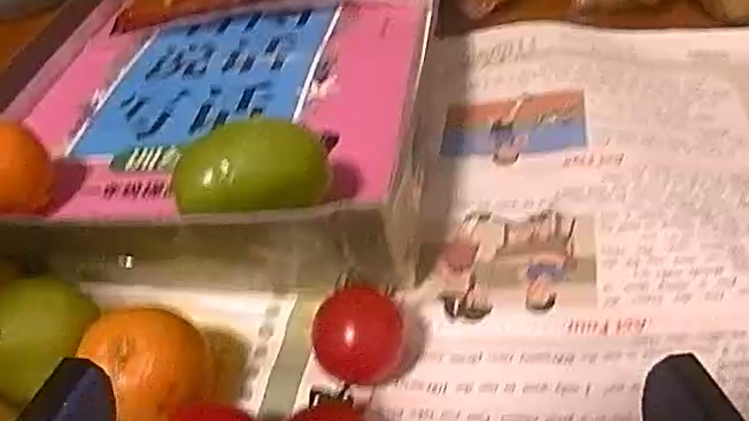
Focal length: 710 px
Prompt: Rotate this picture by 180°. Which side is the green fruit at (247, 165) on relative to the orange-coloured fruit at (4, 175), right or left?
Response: left

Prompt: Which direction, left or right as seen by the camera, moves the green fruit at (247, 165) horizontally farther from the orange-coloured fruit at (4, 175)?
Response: right

